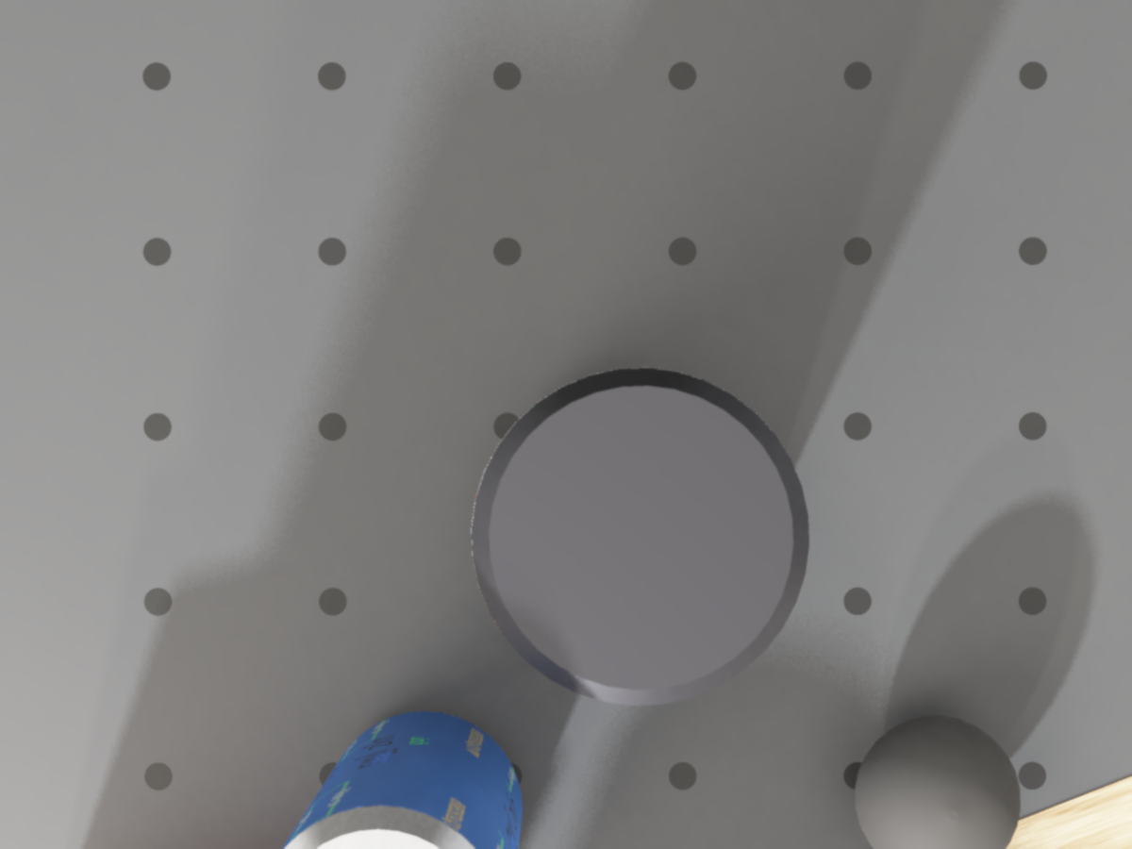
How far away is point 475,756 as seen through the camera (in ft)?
1.595

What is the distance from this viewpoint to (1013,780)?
498 mm

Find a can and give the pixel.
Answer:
(640, 536)

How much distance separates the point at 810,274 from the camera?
1.734 ft

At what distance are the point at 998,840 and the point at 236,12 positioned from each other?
29.8cm

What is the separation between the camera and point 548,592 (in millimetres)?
419

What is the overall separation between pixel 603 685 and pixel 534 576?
2.8 cm

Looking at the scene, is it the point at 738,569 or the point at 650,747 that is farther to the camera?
the point at 650,747

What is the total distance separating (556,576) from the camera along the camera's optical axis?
41.9 centimetres

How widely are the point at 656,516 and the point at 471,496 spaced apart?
0.119 m

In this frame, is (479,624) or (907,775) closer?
(907,775)

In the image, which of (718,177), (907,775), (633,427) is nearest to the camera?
(633,427)

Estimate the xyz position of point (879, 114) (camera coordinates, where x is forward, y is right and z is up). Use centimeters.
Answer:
(52.8, 8.6, 8.5)

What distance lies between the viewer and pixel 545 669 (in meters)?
0.422

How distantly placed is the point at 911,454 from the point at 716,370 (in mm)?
58

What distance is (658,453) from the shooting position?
1.374 ft

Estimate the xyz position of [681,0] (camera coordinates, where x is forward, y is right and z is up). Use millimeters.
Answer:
(528, 32, 116)

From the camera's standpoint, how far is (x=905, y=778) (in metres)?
0.491
